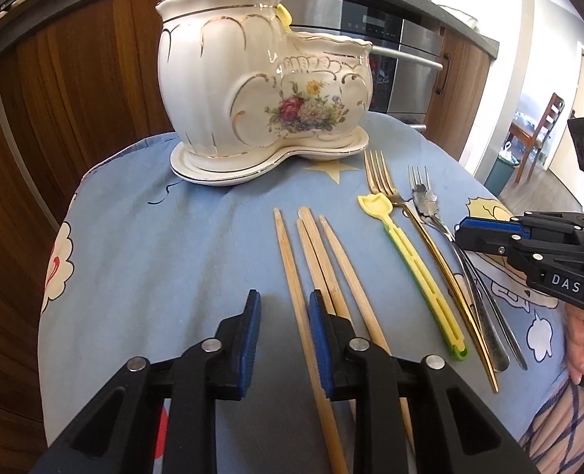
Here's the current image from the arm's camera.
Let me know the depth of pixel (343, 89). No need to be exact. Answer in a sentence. Along the camera's viewing axis, pixel (343, 89) is 0.16 m out.
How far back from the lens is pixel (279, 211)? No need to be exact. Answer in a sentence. From the look of it, pixel (279, 211) is 0.17 m from the camera.
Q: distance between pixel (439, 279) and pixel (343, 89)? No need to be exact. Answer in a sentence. Taking depth into account, pixel (439, 279) and pixel (343, 89) are 0.15 m apart.
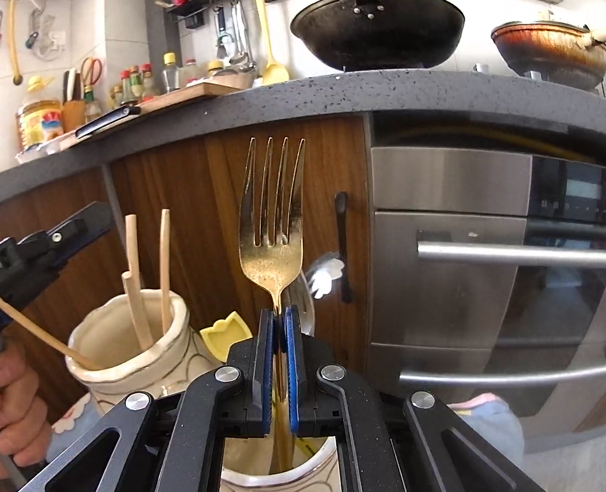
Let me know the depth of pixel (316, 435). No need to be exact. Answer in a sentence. Along the camera's viewing axis, pixel (316, 435) is 0.07 m out.
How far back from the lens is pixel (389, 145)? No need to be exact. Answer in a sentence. From the look of it, pixel (389, 145) is 0.31 m from the camera.
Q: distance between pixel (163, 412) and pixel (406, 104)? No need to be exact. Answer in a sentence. Taking depth into account, pixel (163, 412) and pixel (406, 104) are 0.30 m apart.
